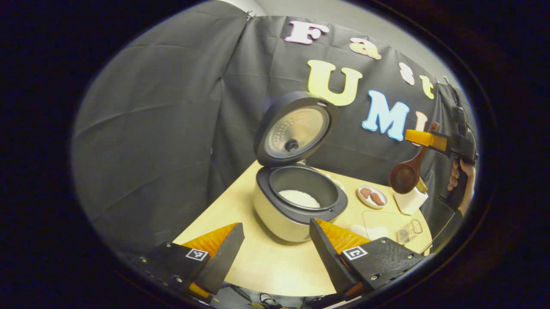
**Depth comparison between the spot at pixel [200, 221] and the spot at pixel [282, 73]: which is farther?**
The spot at pixel [282, 73].

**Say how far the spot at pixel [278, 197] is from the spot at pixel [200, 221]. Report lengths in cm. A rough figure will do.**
26 centimeters.

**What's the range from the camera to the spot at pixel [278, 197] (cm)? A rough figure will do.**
31 centimeters.

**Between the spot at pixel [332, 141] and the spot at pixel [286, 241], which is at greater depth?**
The spot at pixel [332, 141].

